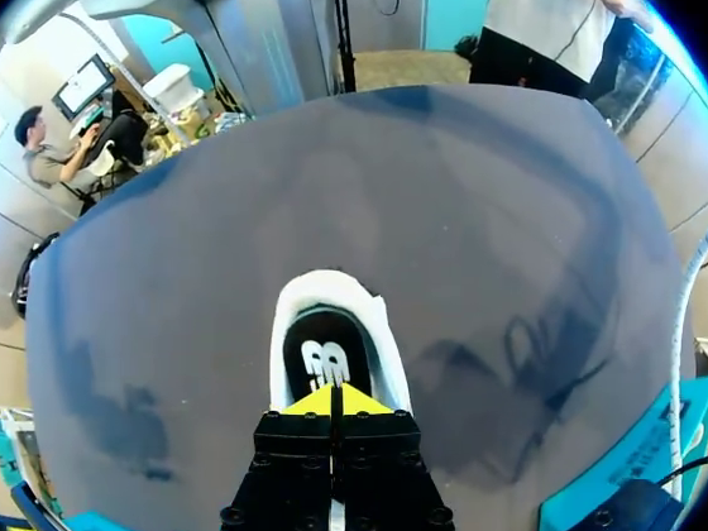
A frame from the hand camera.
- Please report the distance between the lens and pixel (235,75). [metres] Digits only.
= 0.541
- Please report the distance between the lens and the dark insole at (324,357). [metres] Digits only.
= 0.172
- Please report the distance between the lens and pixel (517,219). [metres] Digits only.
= 0.284
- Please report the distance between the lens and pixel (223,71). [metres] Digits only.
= 0.533
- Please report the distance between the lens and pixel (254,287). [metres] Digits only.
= 0.272
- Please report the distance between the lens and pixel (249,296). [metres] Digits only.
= 0.269
